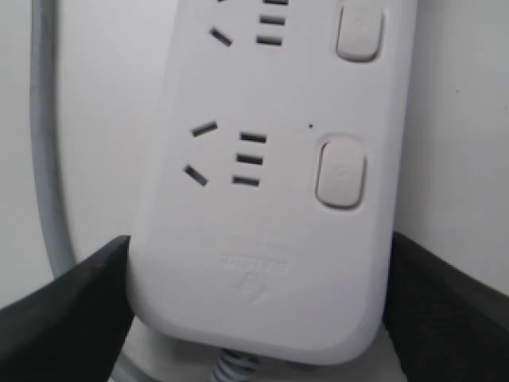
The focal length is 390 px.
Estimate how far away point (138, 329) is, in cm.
13.6
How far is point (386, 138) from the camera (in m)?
0.105
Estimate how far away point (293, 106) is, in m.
0.108
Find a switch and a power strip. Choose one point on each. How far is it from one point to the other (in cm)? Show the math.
Switch: pixel (342, 169), depth ≈ 10.4 cm
Power strip: pixel (260, 247), depth ≈ 10.2 cm
Difference in the image plane ≈ 3.0 cm
Depth difference = 10.4 - 10.2 = 0.2 cm
Total distance = √(difference in the image plane² + depth difference²) = √(3.0² + 0.2²) = 3.0 cm
